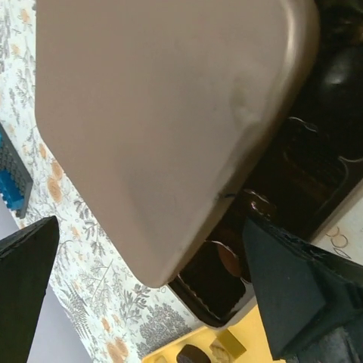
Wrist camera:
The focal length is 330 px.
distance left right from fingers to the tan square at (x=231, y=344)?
62 mm right
